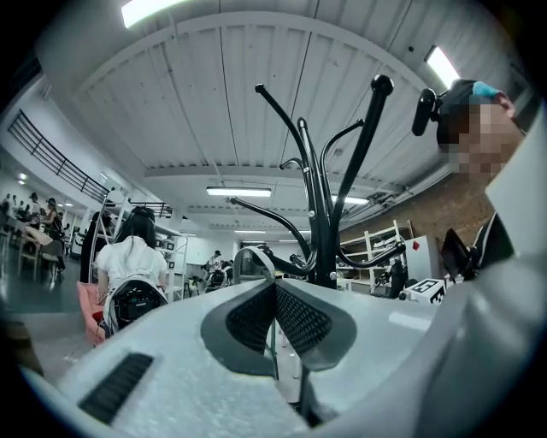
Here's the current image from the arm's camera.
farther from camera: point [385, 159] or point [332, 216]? Point [385, 159] is deeper.
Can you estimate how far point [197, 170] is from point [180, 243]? It comes to 2.1 m.
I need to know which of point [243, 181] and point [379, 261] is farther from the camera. That would be point [243, 181].
